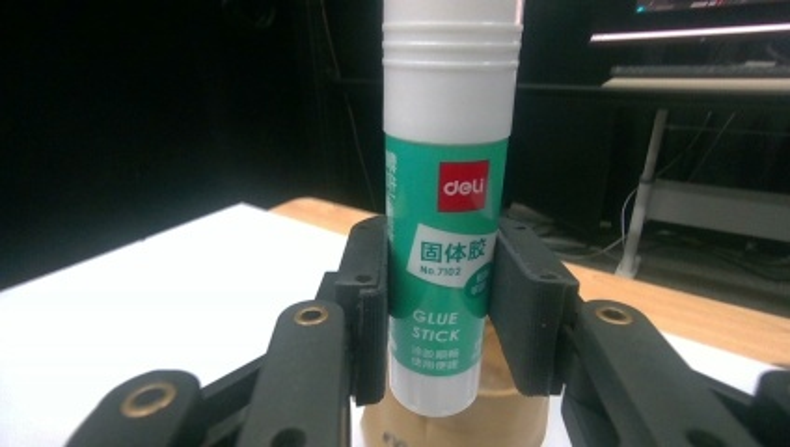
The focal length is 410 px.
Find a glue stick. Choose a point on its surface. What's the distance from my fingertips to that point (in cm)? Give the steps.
Where the fingertips would meet: pixel (428, 247), depth ≈ 11.2 cm
Glue stick: pixel (451, 38), depth ≈ 6.7 cm
Ahead = object depth - fingertip depth = 6.7 - 11.2 = -4.5 cm
Right of the fingertips ≈ 0.0 cm
Down from the fingertips ≈ -3.7 cm
Distance = sqrt(ahead^2 + right^2 + down^2) = sqrt((-4.5)^2 + 0.0^2 + (-3.7)^2) = 5.8 cm
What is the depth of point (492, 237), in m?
0.088
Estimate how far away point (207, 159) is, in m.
1.166
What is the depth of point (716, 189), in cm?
134.0
